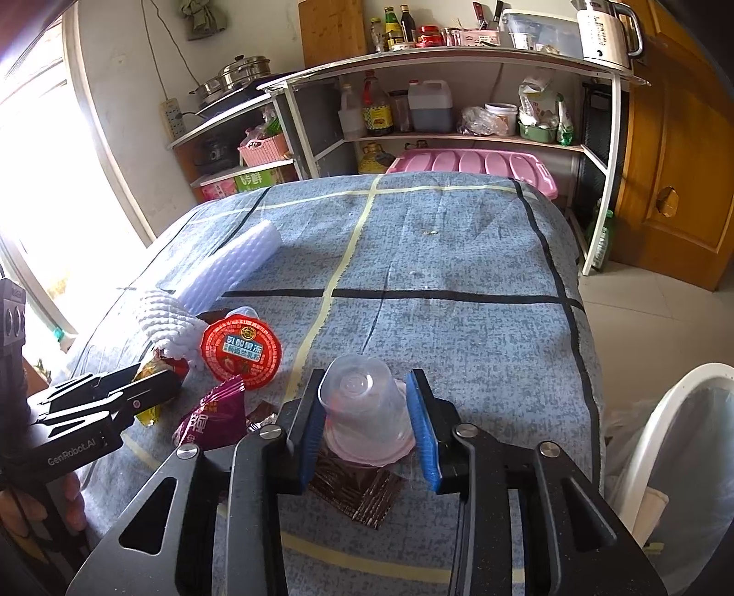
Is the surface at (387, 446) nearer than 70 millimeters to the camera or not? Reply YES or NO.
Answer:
NO
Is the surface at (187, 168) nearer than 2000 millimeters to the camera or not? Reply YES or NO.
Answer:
YES
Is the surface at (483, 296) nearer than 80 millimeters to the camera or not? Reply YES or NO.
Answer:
NO
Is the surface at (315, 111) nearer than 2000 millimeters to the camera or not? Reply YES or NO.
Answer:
YES
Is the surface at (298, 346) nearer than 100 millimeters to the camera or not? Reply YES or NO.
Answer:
NO
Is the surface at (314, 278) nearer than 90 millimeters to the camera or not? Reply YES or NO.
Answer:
NO
